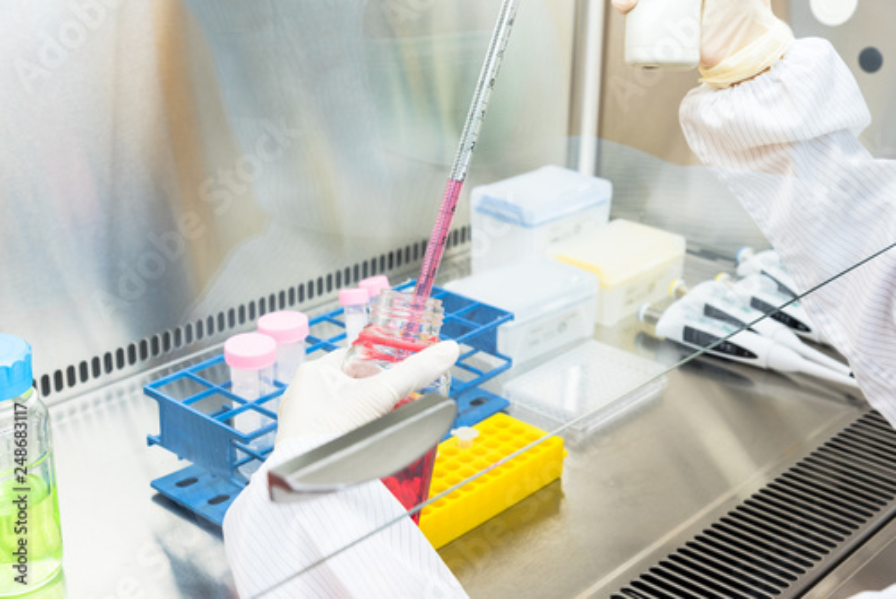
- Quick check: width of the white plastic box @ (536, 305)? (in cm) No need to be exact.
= 10
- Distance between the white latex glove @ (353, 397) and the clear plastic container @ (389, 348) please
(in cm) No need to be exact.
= 8
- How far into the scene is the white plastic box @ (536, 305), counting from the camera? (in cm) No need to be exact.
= 106
